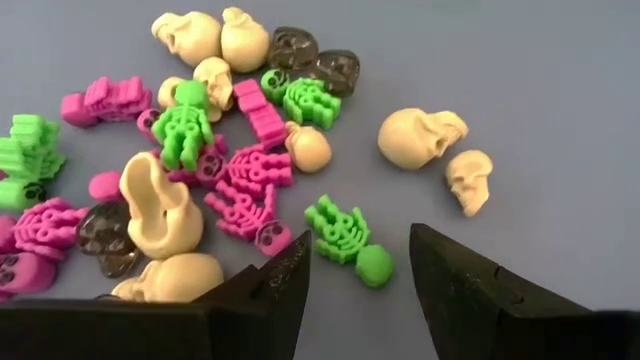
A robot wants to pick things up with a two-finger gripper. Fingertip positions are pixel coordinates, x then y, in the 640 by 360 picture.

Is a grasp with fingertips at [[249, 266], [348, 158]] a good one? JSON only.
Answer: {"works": false, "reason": "blocked"}

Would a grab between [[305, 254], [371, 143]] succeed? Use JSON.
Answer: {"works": false, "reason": "blocked"}

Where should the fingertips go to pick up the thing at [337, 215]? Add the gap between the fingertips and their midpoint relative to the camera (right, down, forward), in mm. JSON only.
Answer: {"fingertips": [[309, 310], [380, 183]], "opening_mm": 52, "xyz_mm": [9, 20, 112]}

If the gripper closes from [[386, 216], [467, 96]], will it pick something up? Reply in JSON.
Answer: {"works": true}

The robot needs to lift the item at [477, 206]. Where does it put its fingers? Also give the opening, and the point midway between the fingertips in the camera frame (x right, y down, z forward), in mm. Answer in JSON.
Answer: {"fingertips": [[401, 200], [468, 115]], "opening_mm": 51, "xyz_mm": [45, -11, 126]}

